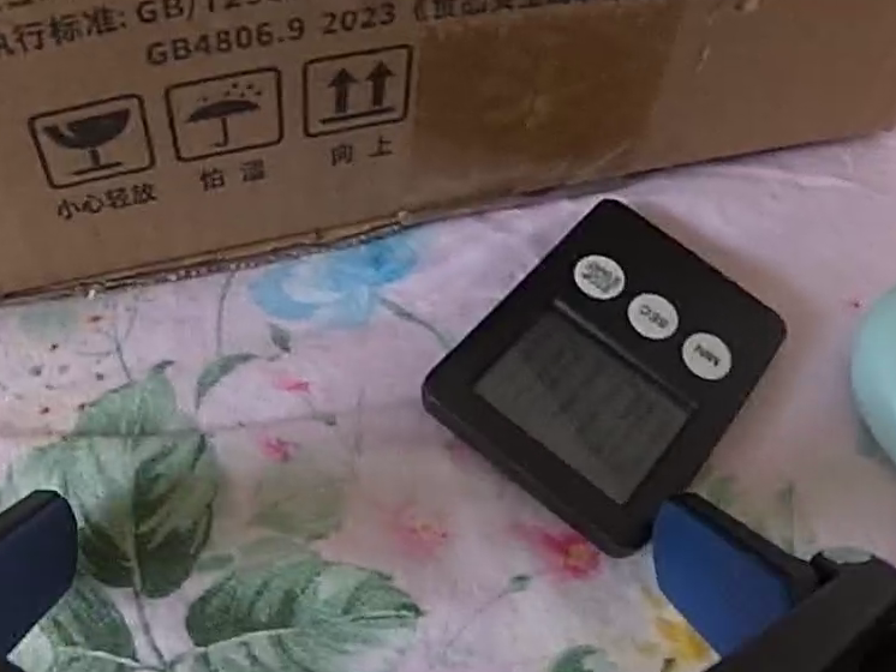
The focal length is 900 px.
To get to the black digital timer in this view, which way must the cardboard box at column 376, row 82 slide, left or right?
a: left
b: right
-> b
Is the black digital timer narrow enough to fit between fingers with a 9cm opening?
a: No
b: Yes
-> b
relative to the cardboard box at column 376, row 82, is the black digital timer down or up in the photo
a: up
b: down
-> b
